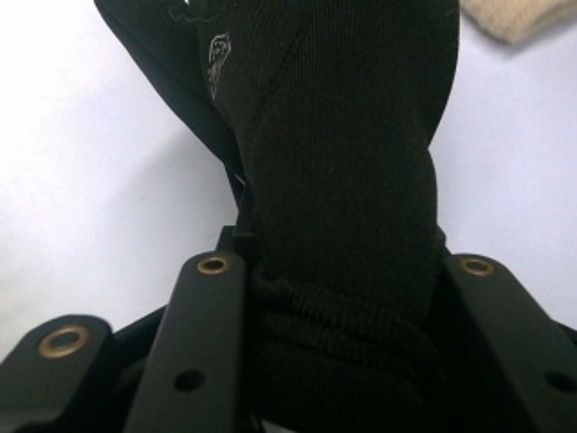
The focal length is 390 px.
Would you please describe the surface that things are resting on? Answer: Things are resting on a plain white surface.
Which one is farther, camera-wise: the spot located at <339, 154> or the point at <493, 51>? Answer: The point at <493, 51>
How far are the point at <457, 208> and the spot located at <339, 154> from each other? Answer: ~4.3 inches
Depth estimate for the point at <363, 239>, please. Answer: ~2.9 inches
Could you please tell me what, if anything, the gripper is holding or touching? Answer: The gripper has a piece of black fabric with a gathered, ribbed section between its jaws.
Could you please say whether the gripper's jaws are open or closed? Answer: Open, with fabric between them
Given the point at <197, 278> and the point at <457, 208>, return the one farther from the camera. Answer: The point at <457, 208>
